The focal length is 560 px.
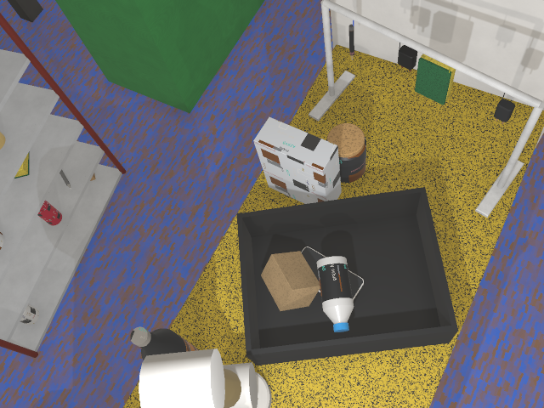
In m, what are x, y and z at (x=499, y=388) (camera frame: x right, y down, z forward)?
(0.676, 0.549, 1.676)

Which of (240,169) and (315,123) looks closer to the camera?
(315,123)

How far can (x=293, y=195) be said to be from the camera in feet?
4.324

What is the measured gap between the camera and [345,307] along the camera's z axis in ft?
3.604

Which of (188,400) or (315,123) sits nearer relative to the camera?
(188,400)

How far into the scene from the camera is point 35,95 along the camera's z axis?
5.667 feet

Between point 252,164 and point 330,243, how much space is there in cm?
90.0

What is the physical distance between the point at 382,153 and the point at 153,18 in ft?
3.046

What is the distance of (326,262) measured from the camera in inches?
44.59

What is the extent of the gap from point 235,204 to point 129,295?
491 millimetres

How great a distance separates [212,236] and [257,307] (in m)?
0.810

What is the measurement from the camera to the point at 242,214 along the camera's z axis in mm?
1207

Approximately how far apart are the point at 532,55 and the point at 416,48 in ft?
1.067

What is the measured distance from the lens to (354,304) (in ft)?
3.968

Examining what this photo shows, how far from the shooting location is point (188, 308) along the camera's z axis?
4.144 ft

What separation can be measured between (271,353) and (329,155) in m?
0.401

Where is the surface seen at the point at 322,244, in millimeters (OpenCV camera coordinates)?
(114, 91, 1277)

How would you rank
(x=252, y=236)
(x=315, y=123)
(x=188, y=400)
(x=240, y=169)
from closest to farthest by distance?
(x=188, y=400), (x=252, y=236), (x=315, y=123), (x=240, y=169)

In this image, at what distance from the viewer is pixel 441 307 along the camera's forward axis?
1123 mm

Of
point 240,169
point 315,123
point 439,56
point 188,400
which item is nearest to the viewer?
point 188,400

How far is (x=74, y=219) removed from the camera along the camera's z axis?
211.3cm

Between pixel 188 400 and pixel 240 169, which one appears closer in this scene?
pixel 188 400

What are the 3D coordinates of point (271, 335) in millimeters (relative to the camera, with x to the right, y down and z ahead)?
(-1, 281, 1208)
